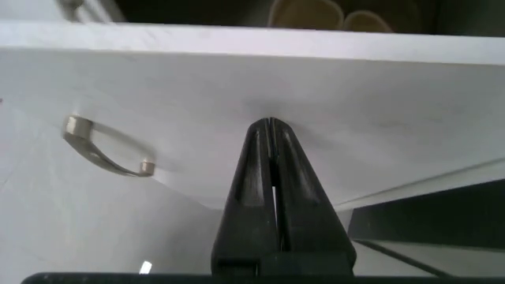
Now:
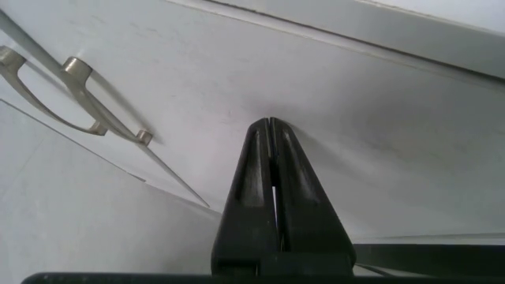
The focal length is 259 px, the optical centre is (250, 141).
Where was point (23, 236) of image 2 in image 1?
[39, 199]
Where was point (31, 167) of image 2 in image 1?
[46, 136]
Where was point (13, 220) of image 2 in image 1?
[30, 184]
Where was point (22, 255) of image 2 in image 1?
[39, 217]
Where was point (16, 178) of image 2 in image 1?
[32, 146]
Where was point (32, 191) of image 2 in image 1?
[47, 158]
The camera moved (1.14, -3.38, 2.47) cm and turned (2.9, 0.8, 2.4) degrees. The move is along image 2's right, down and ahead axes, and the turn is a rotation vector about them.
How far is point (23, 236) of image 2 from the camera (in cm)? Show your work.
In image 1: (39, 199)
Lens distortion: small
With the camera's turn undone = (39, 199) rotated by (-2.9, -0.8, -2.4) degrees = (33, 223)
Disparity in y = 223 - 236 = -13 px
Pixels from centre = 223 - 141 = 82 px
Depth = (focal length * move down - pixels from centre * move ahead) / disparity = (259 * (-3.38) - 82 * 2.47) / (-13) = (-875.42 - 202.54) / (-13) = -1077.96 / (-13) = 82.9 cm
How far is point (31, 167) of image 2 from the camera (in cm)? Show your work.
In image 1: (46, 136)
Lens distortion: small
With the camera's turn undone = (46, 136) rotated by (-2.9, -0.8, -2.4) degrees = (40, 158)
Disparity in x = 40 - 31 = 9 px, too small to triangulate
Estimated depth: about 92.7 cm
